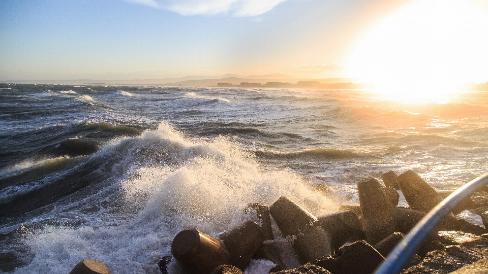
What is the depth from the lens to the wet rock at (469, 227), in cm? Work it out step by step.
Edges: (456, 223), (486, 232)
Actual span parallel to the image plane ≈ 36.0 cm
Span in pixels = √((486 - 456)² + (232 - 223)²) = 31 px
Focal length ≈ 260 px
Distance = focal length · actual span / span in pixels = 260 · 36.0 / 31 = 301.9 cm
